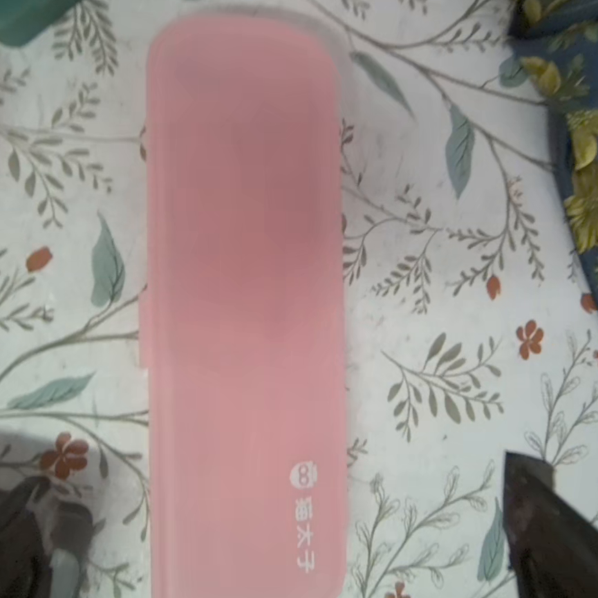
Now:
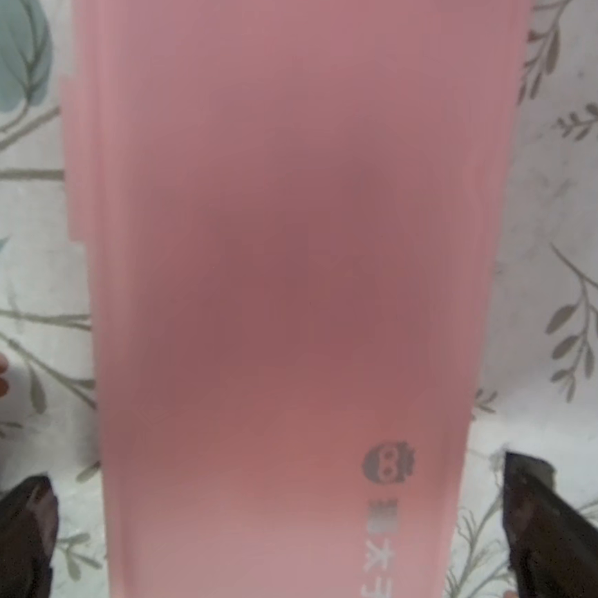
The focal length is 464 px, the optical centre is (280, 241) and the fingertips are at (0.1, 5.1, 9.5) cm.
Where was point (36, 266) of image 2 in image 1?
[109, 387]
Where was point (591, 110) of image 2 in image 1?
[387, 281]
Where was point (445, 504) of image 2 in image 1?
[339, 502]
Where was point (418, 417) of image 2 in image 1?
[317, 444]
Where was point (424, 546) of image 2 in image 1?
[330, 528]
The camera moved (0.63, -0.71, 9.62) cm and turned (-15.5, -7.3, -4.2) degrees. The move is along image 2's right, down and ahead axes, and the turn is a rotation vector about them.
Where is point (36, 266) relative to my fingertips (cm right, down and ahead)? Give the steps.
In image 1: (109, 387)
Lens distortion: small
Without the rotation = (109, 387) rotated by (15.5, 7.3, 4.2) degrees = (174, 244)
Disparity in x = 174 - 36 = 138 px
Pixels from centre = 174 - 280 = -106 px
Depth = (focal length * move right - pixels from centre * move ahead) / disparity = (464 * 0.63 - (-106) * 9.62) / 138 = (292.32 - (-1019.72)) / 138 = 1312.04 / 138 = 9.5 cm
Right of the camera = (x - centre x) * depth / focal length = (36 - 280) * 9.5 / 464 = -5.0 cm
Down from the camera = (y - centre y) * depth / focal length = (266 - 241) * 9.5 / 464 = 0.5 cm
From the fingertips = (right, down, depth) - fingertips = (-5.0, 0.5, 9.5) - (0.1, 5.1, 9.5) = (-5.1, -4.6, 0.0) cm
Would closing now pinch that exact spot? no
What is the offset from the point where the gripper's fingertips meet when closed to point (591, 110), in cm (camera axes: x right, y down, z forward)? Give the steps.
In image 1: (387, 281)
Lens distortion: small
Without the rotation = (387, 281) rotated by (15.5, 7.3, 4.2) degrees = (455, 164)
Disparity in x = 455 - 591 = -136 px
Pixels from centre = 455 - 280 = 175 px
Depth = (focal length * move right - pixels from centre * move ahead) / disparity = (464 * 0.63 - 175 * 9.62) / (-136) = (292.32 - 1683.5) / (-136) = -1391.18 / (-136) = 10.2 cm
Right of the camera ~ 6.8 cm
Down from the camera ~ -2.7 cm
From the fingertips = (right, down, depth) - fingertips = (6.8, -2.7, 10.2) - (0.1, 5.1, 9.5) = (6.7, -7.8, 0.7) cm
Would closing now pinch that exact spot? no
